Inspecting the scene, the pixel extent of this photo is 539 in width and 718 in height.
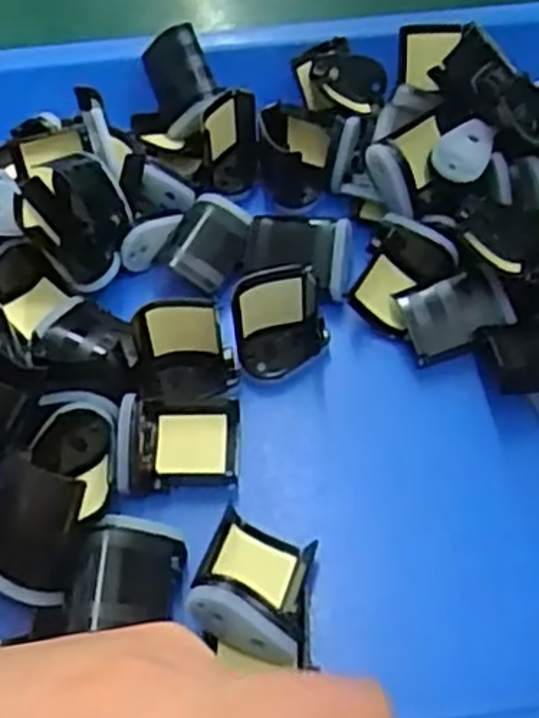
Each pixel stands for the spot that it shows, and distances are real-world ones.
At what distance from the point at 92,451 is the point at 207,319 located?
0.06 m

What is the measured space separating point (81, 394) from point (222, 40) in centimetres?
20.7

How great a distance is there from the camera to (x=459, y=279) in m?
0.34

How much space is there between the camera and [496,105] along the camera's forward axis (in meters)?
0.36

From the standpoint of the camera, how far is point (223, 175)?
0.40m

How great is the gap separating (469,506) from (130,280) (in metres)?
0.17

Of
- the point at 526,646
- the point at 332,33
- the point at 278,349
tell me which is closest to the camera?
the point at 526,646

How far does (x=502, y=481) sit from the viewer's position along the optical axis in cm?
31.1

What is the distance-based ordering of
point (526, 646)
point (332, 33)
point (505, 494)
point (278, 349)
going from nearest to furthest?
point (526, 646)
point (505, 494)
point (278, 349)
point (332, 33)

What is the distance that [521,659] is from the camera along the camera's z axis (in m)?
0.27

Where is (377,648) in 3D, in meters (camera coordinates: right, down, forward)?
(0.034, 0.091, 0.276)

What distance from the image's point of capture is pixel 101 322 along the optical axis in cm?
33.8

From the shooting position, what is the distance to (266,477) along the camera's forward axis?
31.1 centimetres

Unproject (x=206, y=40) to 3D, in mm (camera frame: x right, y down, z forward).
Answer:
(-31, -156, 416)

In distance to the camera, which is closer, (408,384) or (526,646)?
(526,646)

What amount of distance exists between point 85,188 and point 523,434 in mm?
196

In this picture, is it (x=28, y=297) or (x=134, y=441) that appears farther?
(x=28, y=297)

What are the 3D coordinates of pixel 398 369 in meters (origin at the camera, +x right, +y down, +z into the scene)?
(0.051, 0.004, 0.340)

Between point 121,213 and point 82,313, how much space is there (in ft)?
0.15

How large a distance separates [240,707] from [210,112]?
300 mm

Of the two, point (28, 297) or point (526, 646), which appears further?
point (28, 297)

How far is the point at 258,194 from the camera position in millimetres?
390

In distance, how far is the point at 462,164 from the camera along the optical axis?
346mm
